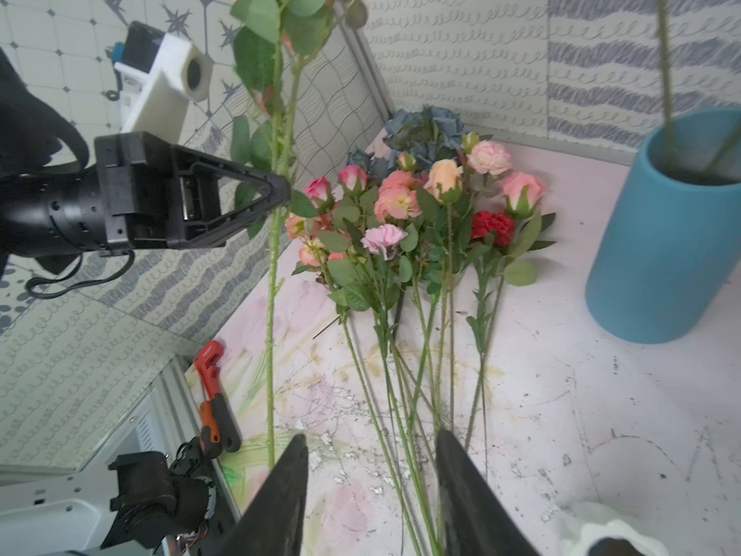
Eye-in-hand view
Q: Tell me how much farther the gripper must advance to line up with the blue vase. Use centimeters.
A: about 13.8 cm
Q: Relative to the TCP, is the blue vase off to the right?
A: yes
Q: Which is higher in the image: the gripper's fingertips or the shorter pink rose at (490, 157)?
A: the shorter pink rose at (490, 157)
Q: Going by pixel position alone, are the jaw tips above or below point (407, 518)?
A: above
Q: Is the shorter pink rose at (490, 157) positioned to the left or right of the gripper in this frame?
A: right
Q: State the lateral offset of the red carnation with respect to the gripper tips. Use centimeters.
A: 15.8 cm right
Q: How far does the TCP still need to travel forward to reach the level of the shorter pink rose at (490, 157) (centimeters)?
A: about 40.0 cm
